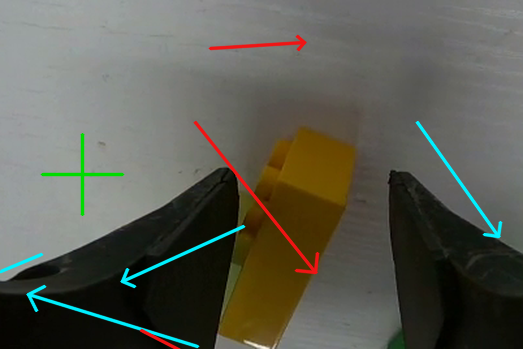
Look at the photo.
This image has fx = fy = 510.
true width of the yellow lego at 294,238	2.4 centimetres
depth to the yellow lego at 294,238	13.9 centimetres
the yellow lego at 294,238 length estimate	7.0 centimetres
